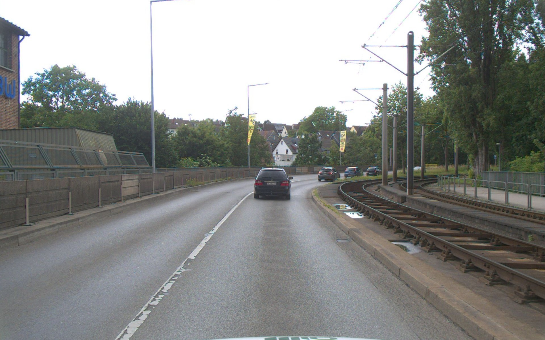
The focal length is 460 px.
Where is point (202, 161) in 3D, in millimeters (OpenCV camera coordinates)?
(-8701, -644, 53386)

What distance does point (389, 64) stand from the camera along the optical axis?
66.1 feet

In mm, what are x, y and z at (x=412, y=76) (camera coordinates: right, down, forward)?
(6000, -3838, 20290)

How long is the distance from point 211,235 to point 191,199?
10.6m

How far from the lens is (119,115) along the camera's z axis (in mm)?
49596

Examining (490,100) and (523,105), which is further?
(490,100)

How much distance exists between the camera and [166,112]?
49896 millimetres

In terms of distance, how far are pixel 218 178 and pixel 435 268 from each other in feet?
107

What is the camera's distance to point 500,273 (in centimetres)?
576

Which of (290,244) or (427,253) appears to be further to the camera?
(290,244)

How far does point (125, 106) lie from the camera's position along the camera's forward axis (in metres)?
51.3

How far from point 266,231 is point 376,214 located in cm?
358

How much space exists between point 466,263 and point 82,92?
48.9 m

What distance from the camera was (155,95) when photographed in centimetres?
2631

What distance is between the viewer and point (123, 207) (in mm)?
14582

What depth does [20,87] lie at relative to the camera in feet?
87.5

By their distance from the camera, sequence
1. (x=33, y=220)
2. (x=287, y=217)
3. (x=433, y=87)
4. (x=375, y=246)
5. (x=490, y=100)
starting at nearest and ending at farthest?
(x=375, y=246) → (x=33, y=220) → (x=287, y=217) → (x=490, y=100) → (x=433, y=87)

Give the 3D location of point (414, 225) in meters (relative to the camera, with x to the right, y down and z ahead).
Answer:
(3.19, 1.30, 10.62)

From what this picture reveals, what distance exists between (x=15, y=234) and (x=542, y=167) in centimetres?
2708

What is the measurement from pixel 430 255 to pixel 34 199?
8.16 m

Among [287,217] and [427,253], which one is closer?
[427,253]

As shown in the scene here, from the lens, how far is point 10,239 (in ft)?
26.6

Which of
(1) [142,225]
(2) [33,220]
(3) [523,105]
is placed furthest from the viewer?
(3) [523,105]
